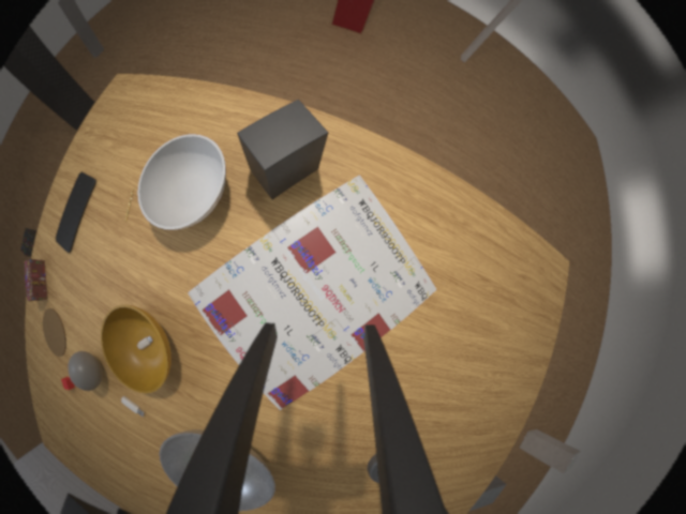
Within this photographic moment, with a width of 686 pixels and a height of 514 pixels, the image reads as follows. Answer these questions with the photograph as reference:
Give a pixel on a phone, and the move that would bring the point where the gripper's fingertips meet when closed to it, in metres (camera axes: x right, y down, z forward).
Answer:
(77, 211), offset (-0.446, -0.122, 0.096)

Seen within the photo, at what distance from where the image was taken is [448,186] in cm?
37.6

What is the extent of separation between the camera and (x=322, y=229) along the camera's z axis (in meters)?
0.33

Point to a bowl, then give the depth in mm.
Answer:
(182, 182), 285 mm

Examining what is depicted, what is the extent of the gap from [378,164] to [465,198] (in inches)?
6.65

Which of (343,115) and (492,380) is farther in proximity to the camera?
(343,115)

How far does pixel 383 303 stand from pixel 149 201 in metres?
0.36

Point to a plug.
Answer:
[145,343]

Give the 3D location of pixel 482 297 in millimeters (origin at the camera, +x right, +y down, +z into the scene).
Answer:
(246, 71, 375)

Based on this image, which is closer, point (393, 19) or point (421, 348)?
point (421, 348)

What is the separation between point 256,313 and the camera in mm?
299

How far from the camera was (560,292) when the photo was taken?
43.6cm

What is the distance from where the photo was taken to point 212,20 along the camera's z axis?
1.17m

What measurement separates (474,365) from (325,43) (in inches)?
83.23

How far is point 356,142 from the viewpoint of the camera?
347 millimetres

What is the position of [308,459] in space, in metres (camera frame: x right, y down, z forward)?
(-0.056, 0.327, 0.291)

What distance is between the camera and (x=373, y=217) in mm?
342

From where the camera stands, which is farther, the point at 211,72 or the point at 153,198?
the point at 211,72

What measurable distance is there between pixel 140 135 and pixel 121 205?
12.6cm

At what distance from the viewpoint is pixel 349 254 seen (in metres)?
0.33

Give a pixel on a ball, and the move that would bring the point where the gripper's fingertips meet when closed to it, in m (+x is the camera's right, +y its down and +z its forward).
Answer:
(93,366), offset (-0.368, 0.125, 0.066)

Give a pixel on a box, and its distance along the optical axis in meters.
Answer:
(283, 147), 0.224 meters
